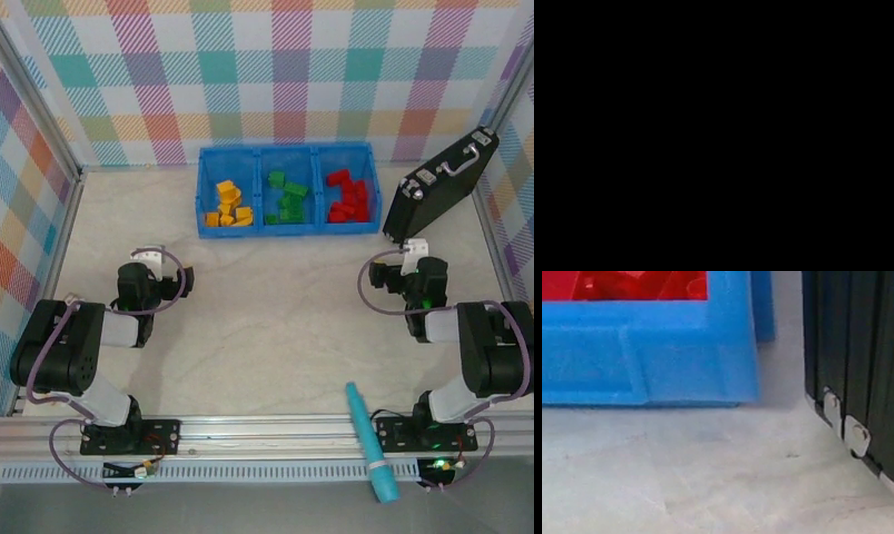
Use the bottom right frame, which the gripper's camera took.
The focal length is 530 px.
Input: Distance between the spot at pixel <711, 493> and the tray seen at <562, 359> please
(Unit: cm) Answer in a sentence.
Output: It comes to 6.8 cm.
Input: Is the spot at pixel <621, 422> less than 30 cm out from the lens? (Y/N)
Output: Y.
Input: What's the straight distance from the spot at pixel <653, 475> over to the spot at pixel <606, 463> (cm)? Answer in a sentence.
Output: The distance is about 2.0 cm.
